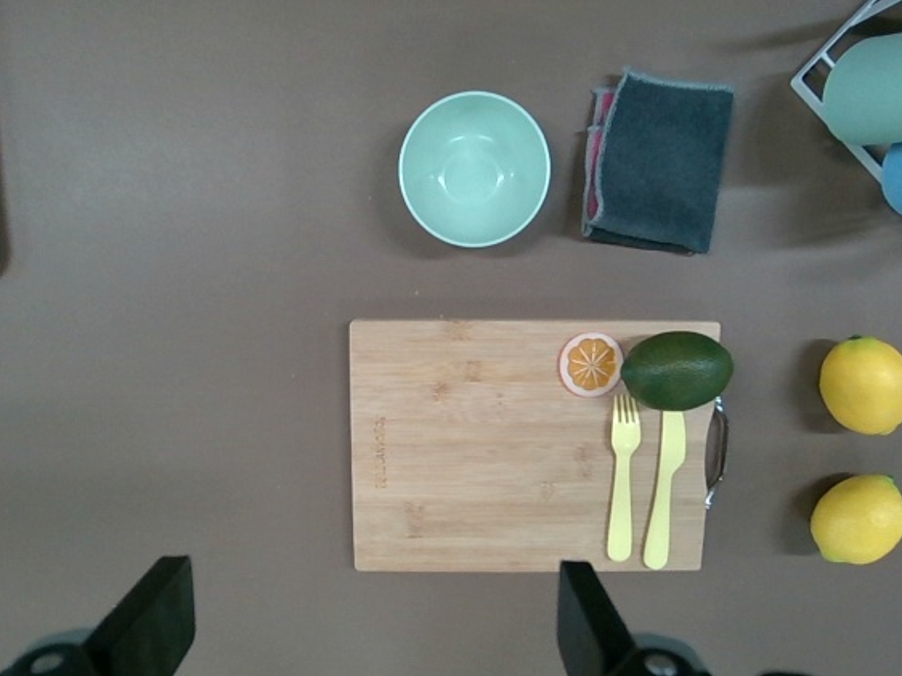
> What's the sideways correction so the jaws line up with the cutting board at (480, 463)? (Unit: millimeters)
Right by 67 mm.
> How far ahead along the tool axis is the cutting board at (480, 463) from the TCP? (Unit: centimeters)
39.7 cm.
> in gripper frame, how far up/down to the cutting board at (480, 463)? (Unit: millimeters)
Down by 91 mm.
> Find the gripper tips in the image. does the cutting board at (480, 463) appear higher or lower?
Higher.
